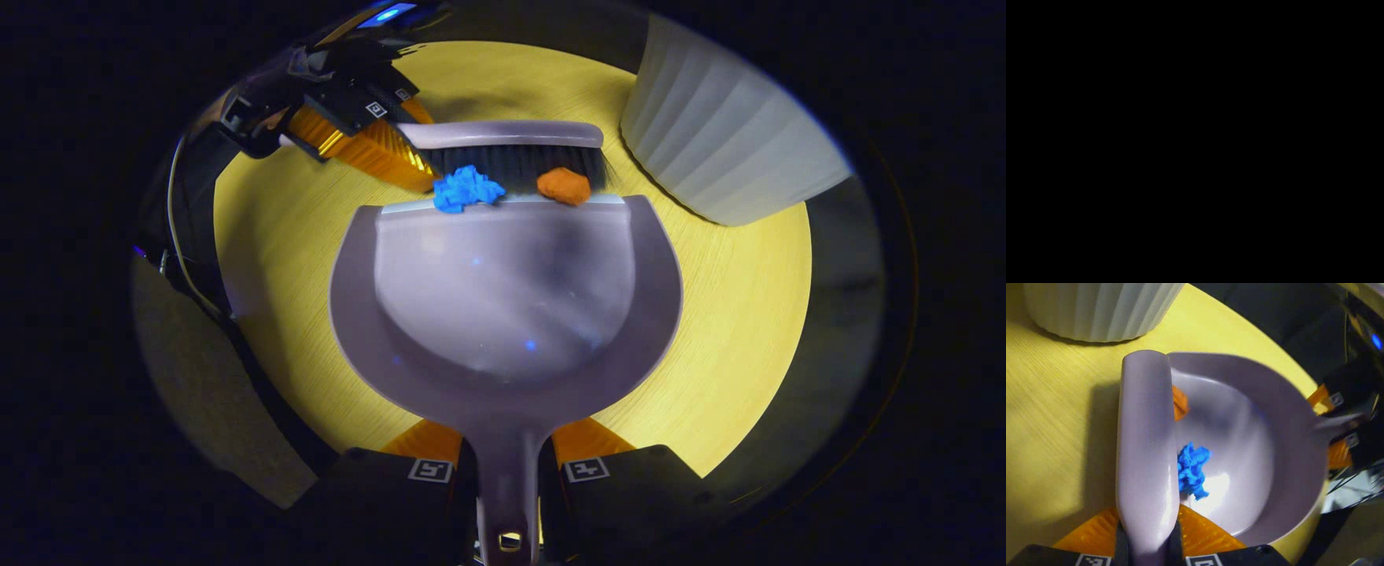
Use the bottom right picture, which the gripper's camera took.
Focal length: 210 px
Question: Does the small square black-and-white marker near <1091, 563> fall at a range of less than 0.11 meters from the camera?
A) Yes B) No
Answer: A

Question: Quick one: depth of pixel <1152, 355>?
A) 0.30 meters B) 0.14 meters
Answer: B

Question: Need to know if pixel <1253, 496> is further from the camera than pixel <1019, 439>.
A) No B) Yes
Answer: B

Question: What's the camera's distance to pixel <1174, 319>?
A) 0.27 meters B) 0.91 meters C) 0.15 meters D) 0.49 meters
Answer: A

